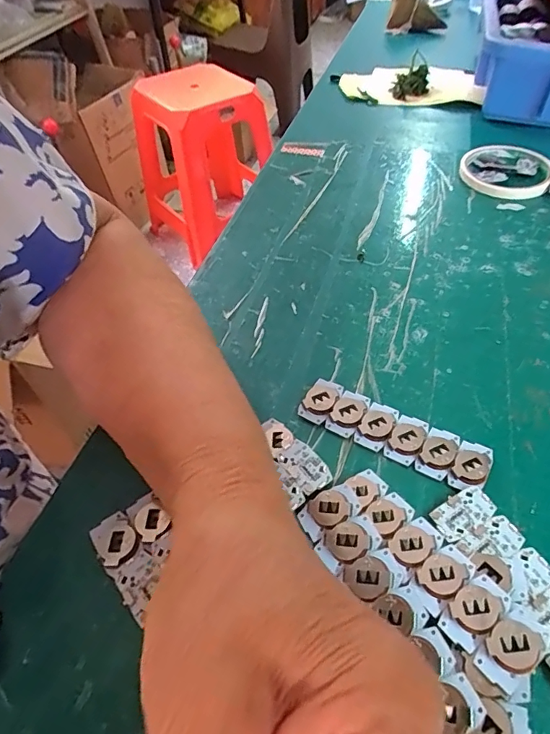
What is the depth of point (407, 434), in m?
0.261
